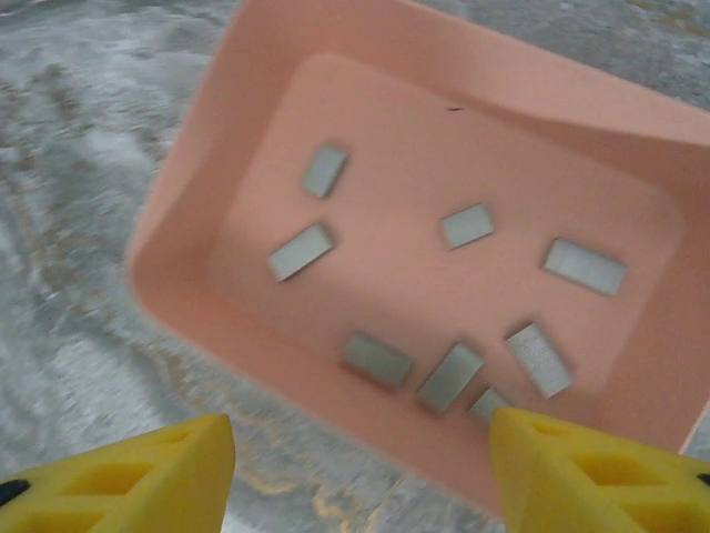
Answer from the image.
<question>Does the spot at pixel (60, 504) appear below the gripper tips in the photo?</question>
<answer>yes</answer>
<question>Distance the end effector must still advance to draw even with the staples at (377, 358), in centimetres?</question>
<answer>7.4</answer>
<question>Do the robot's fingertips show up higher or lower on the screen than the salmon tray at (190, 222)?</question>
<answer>lower</answer>
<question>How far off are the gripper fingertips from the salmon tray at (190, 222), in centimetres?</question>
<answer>11.7</answer>
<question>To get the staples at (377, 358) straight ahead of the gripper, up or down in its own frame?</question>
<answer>down</answer>
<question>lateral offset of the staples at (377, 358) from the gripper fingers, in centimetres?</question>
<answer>0.8 to the right</answer>
